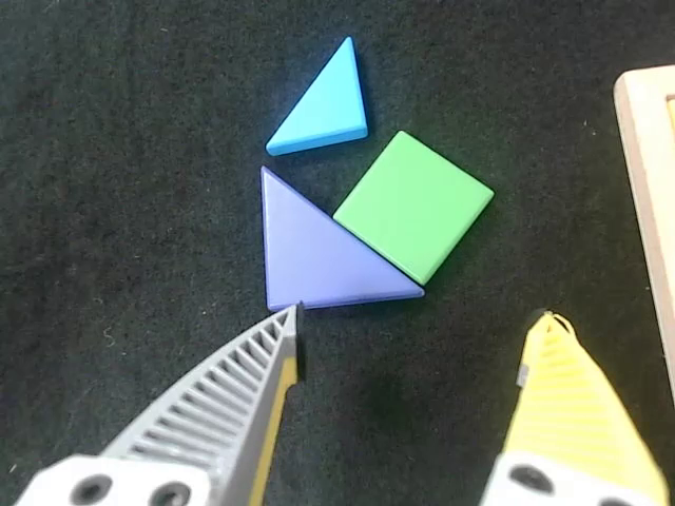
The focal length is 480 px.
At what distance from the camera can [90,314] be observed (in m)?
0.161

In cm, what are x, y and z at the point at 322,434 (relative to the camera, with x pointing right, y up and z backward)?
(-0.1, -5.5, -14.0)

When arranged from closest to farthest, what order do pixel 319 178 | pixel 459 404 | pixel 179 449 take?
pixel 179 449 → pixel 459 404 → pixel 319 178

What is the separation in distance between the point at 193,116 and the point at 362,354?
0.336ft

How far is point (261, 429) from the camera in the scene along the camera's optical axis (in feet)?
0.295

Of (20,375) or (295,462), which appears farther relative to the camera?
(20,375)

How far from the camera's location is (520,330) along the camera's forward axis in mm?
138

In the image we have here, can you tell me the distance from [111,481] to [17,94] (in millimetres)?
175

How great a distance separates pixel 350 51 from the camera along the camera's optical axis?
0.158 m

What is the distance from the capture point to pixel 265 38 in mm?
175

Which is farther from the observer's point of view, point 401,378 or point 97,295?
point 97,295

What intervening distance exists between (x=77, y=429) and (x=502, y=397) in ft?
0.428

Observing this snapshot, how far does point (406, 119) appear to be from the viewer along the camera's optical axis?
0.158m

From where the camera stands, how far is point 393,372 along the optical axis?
141 millimetres

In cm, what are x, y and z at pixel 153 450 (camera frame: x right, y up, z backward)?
(-2.8, -3.3, -7.9)

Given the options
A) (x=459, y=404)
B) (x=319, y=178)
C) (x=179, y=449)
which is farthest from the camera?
(x=319, y=178)

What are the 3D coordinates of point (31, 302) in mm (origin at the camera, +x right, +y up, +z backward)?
(-102, -19, -166)

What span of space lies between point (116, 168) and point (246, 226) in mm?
55

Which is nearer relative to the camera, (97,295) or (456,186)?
(456,186)

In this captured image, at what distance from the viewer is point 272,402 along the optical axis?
0.320 feet

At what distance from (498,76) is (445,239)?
0.198 ft

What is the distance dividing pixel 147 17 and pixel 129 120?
0.043 metres

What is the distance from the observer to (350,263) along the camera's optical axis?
0.459 ft
